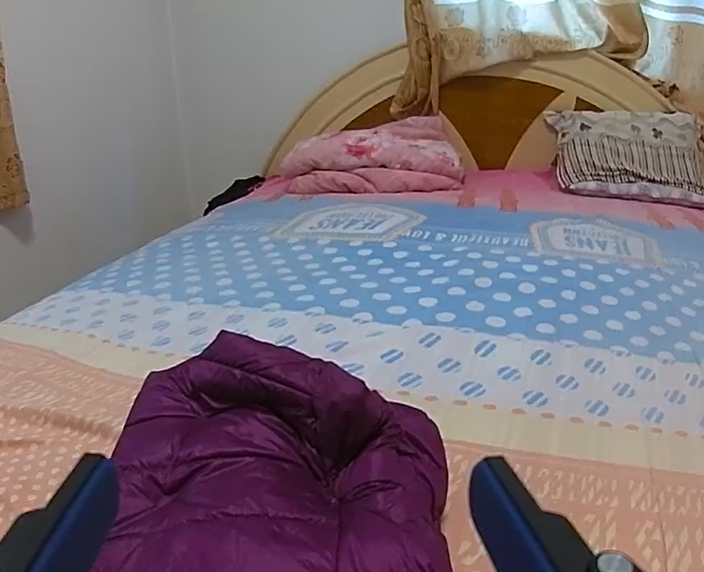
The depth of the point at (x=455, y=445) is 0.462 meters.
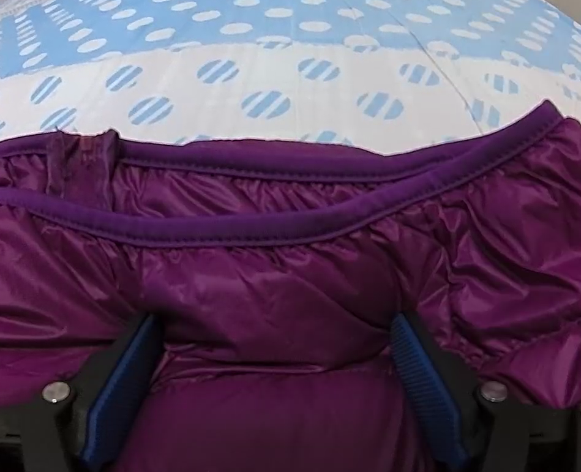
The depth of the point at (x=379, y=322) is 0.110 meters.
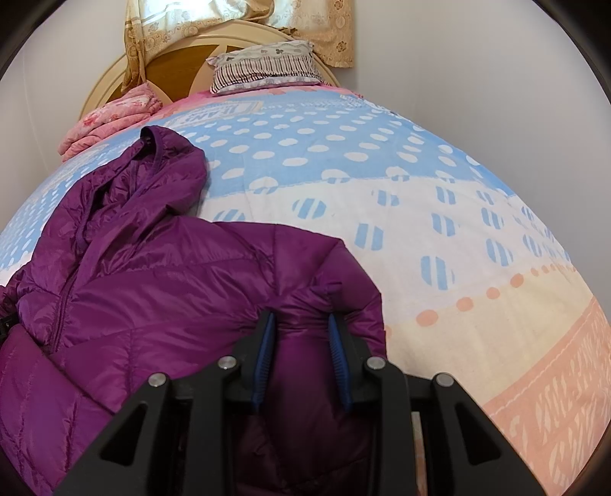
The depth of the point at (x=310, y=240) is 0.145 meters.
